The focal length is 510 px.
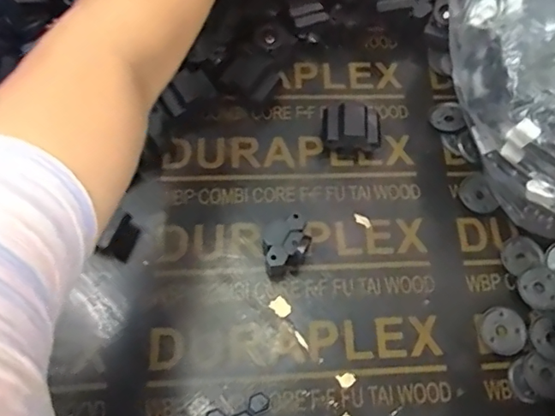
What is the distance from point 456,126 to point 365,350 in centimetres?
26.3

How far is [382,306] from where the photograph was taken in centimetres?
46.9

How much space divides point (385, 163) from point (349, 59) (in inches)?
5.63

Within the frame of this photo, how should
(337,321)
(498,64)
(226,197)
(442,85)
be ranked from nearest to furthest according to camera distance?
(498,64)
(337,321)
(226,197)
(442,85)

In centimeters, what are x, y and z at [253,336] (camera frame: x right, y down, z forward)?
(-2.2, 11.6, 45.7)

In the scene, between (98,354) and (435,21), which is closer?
(98,354)

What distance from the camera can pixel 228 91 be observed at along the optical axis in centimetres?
54.3

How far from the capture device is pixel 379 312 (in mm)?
467

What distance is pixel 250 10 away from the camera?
578 millimetres

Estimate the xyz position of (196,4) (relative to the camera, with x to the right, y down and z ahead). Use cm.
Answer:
(-6.0, -15.3, 38.4)

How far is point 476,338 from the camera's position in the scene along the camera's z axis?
0.46 metres

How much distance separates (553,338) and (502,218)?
0.408ft

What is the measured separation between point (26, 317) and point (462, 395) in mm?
369

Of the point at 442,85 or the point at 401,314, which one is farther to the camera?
the point at 442,85

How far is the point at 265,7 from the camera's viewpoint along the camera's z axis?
586mm

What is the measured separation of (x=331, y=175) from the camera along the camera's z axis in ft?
1.72

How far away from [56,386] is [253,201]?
0.772ft

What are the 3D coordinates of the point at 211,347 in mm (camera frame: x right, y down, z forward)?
(-58, 124, 454)

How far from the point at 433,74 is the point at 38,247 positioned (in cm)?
47.8

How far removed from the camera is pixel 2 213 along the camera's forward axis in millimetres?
234

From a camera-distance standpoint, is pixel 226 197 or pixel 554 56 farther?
pixel 226 197

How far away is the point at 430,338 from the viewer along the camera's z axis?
0.46 metres

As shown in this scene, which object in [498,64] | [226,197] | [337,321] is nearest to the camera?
[498,64]
